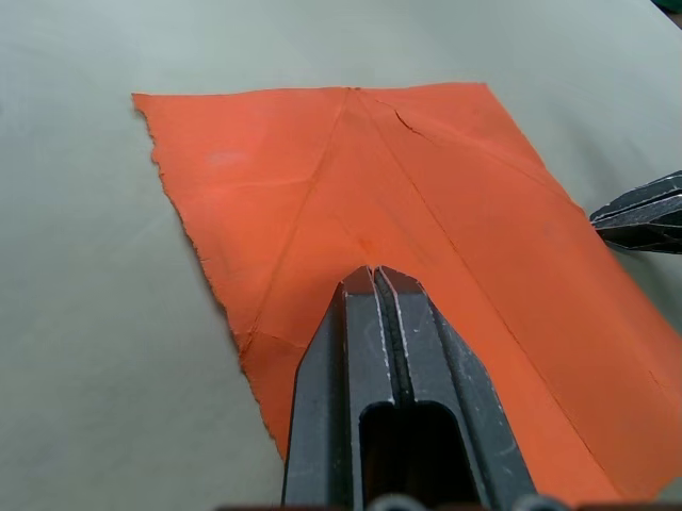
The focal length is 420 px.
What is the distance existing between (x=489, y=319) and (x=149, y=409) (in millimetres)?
85

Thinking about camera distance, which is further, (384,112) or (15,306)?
(384,112)

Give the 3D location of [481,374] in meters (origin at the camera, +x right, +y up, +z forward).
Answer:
(0.021, -0.018, 0.064)

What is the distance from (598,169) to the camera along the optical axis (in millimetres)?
186

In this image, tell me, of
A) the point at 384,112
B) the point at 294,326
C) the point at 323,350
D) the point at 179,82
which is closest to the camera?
the point at 323,350

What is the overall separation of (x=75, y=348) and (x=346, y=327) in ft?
0.170

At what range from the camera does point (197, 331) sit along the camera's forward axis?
86mm

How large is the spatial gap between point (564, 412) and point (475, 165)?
0.083 m

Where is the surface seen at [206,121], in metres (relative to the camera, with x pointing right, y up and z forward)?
(-0.036, 0.036, 0.112)

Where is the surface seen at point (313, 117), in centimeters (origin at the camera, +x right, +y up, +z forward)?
(-0.8, 4.2, 12.8)

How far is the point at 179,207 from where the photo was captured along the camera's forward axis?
0.321ft

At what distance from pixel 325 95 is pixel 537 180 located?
8.8 centimetres

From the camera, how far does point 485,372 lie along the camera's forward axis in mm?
64

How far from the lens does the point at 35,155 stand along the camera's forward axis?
9.2 cm

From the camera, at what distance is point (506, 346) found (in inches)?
4.36

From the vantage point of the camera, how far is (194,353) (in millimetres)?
84

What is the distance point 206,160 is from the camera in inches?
4.18

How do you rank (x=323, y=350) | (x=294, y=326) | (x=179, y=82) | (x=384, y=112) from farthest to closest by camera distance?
(x=384, y=112) → (x=179, y=82) → (x=294, y=326) → (x=323, y=350)

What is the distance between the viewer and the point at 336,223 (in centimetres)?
10.7

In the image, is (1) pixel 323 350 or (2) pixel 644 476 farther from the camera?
(2) pixel 644 476

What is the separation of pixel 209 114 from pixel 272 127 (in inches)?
0.68

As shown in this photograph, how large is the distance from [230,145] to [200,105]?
1.5 centimetres

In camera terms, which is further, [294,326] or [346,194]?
[346,194]
